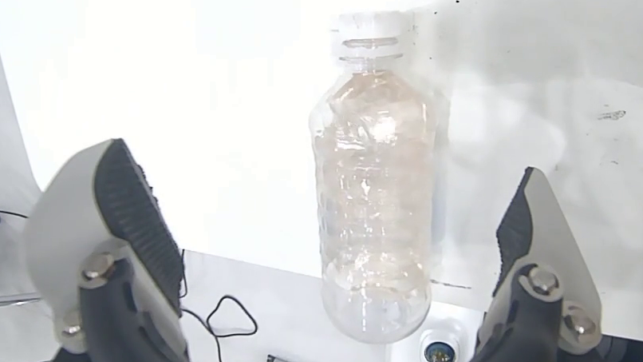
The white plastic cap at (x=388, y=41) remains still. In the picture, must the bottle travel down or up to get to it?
up
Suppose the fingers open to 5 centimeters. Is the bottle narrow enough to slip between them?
no
